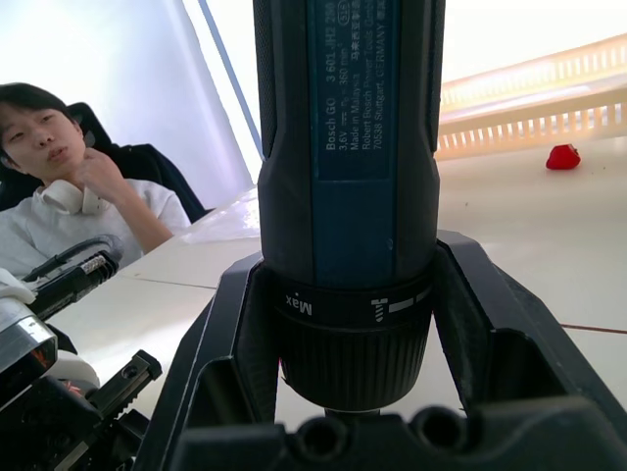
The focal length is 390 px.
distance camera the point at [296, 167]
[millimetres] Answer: around 68 millimetres
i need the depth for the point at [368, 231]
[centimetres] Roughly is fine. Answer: around 7 centimetres
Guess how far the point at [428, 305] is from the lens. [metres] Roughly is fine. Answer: around 0.08 metres
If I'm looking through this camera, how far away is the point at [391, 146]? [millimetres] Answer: around 66 millimetres
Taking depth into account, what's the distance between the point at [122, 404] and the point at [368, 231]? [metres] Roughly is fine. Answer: around 0.13 metres
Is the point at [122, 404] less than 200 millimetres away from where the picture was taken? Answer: yes
